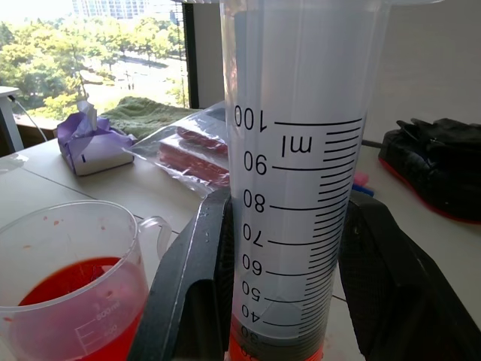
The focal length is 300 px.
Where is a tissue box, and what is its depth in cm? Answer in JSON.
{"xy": [89, 143], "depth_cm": 47.3}
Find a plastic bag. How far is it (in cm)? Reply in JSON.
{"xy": [191, 150], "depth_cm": 44.6}
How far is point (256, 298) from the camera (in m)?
0.085
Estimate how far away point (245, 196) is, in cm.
7.5
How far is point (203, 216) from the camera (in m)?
0.076
